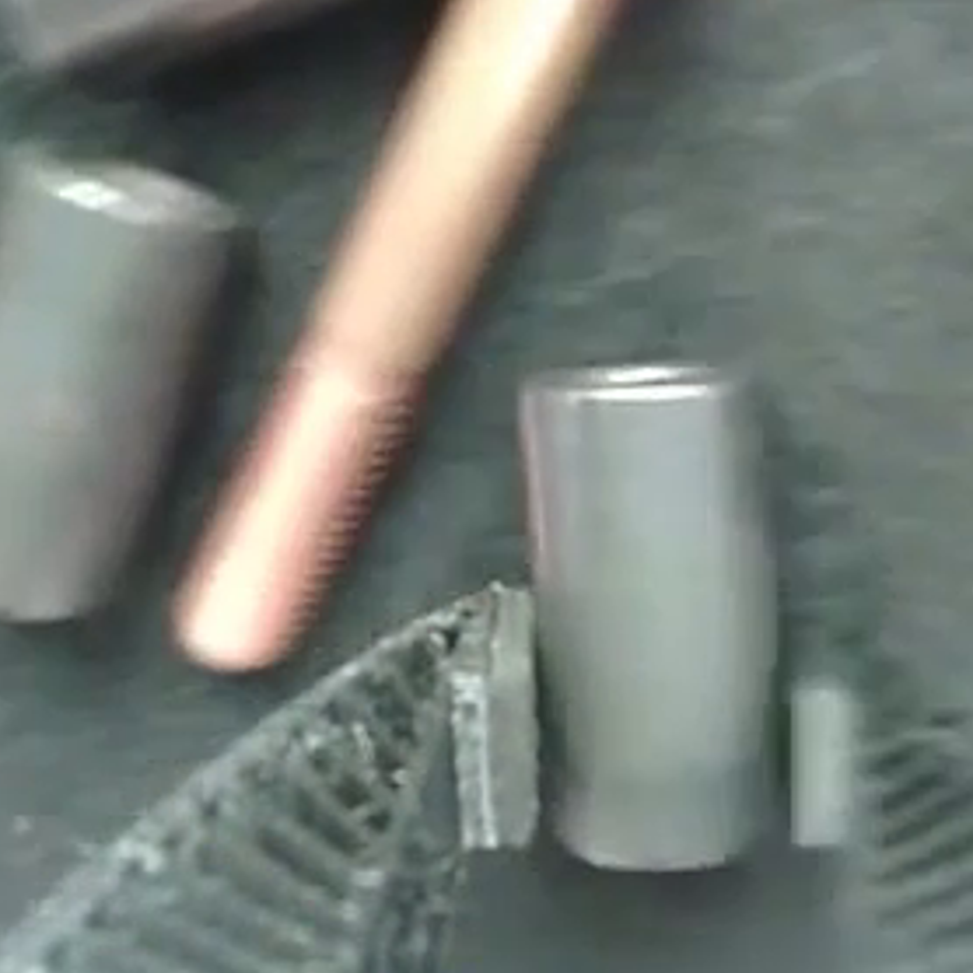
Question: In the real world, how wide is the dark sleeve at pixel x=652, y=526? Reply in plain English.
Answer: About 1.8 centimetres.

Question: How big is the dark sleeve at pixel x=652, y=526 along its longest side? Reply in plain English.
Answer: Best guess, 3.8 centimetres.

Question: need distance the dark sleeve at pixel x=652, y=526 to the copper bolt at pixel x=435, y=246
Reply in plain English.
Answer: Somewhere around 3.0 centimetres.

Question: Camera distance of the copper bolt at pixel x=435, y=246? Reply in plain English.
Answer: I'd estimate 12.7 centimetres.

